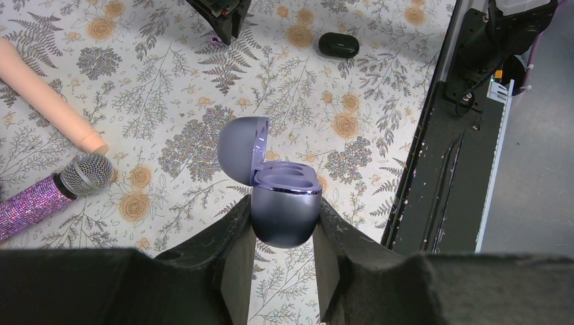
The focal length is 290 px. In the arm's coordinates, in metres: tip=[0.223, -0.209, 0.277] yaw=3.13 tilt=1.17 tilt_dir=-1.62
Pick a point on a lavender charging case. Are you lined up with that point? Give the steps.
Lavender charging case: pixel (285, 196)
Spot straight below the gripper: (284, 202)
Error right in the image: about -0.003 m
Error up in the image: about -0.005 m, after correcting for the viewing angle (in raw pixels, the point is above the landing spot)
Image right, in the arm's axes = (cos(yaw), sin(yaw)) = (cos(3.13), sin(3.13)) = (-1.000, 0.012)
Image up, in the arm's axes = (-sin(yaw), cos(yaw)) = (-0.012, -1.000)
Move = error right * image right + error up * image up = -0.003 * (-1.000, 0.012) + (-0.005) * (-0.012, -1.000) = (0.003, 0.005) m
Target = tip + move = (0.223, -0.209) + (0.003, 0.005) = (0.226, -0.204) m
Length of the move = sqrt(0.003^2 + 0.005^2) = 0.006 m
Lined up (within 0.02 m)? 0.006 < 0.02, so yes
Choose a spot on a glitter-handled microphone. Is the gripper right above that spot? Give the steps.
Glitter-handled microphone: pixel (84, 177)
Spot straight below the gripper: (284, 202)
Error right in the image: about -0.226 m
Error up in the image: about 0.060 m
Image right, in the arm's axes = (cos(yaw), sin(yaw)) = (cos(3.13), sin(3.13)) = (-1.000, 0.012)
Image up, in the arm's axes = (-sin(yaw), cos(yaw)) = (-0.012, -1.000)
Move = error right * image right + error up * image up = -0.226 * (-1.000, 0.012) + 0.060 * (-0.012, -1.000) = (0.225, -0.063) m
Target = tip + move = (0.223, -0.209) + (0.225, -0.063) = (0.448, -0.272) m
Length of the move = sqrt(0.225^2 + (-0.063)^2) = 0.234 m
Lined up (within 0.02 m)? 0.234 >= 0.02, so no
